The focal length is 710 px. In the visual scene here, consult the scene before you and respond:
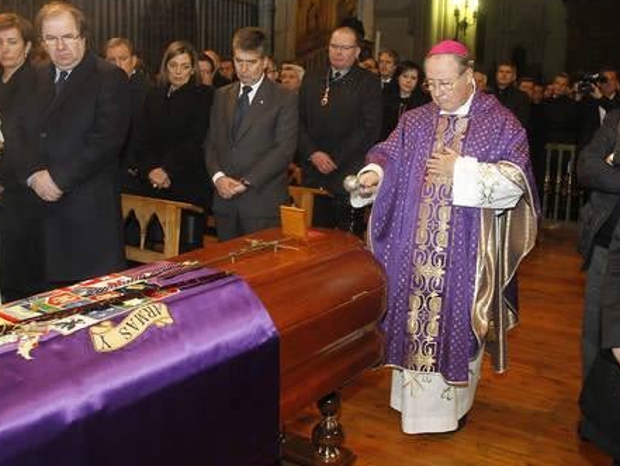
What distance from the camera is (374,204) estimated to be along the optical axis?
3.39 metres

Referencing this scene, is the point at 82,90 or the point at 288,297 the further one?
the point at 82,90

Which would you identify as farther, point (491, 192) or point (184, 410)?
point (491, 192)

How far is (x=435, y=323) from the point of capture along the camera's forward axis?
3268mm

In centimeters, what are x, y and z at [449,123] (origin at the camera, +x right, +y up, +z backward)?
(66, 52, -331)

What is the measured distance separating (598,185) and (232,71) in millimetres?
5735

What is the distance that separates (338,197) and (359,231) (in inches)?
43.4

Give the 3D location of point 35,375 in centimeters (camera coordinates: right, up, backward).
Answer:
(-58, -30, -155)

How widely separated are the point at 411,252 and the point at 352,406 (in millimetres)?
920

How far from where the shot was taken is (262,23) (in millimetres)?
10599

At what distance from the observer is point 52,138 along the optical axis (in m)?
3.33

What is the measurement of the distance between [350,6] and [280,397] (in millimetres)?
8760

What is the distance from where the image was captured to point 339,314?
2418 mm

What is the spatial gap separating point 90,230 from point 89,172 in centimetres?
28

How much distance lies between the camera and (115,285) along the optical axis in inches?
82.4

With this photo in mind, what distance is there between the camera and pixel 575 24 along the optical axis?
16.5 metres

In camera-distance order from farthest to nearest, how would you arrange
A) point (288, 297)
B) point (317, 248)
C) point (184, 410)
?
point (317, 248), point (288, 297), point (184, 410)

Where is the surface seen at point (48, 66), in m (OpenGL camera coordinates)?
(-1.29, 0.82, -3.52)

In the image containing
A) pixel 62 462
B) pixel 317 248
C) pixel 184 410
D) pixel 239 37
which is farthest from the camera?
pixel 239 37

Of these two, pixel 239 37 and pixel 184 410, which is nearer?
pixel 184 410

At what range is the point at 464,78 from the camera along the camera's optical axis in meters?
3.17

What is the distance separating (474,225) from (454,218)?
95mm

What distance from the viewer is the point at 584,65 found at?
16546 millimetres
